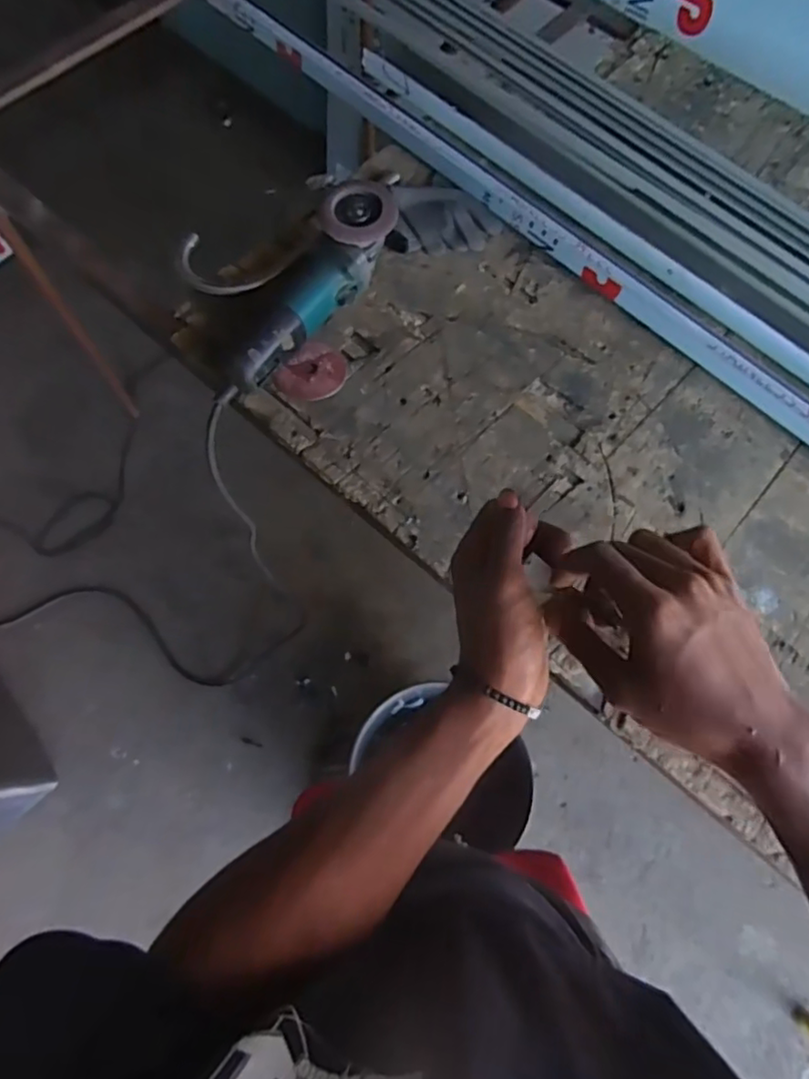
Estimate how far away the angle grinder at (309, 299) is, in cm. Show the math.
Opposite edges: (390, 184), (233, 388)
Actual size: about 31.0 cm
Apparent size = sqrt((390 - 233)^2 + (388 - 184)^2) = 257 px
Focal length: about 610 px
Depth = focal length * actual size / apparent size = 610 * 31.0 / 257 = 73.6 cm
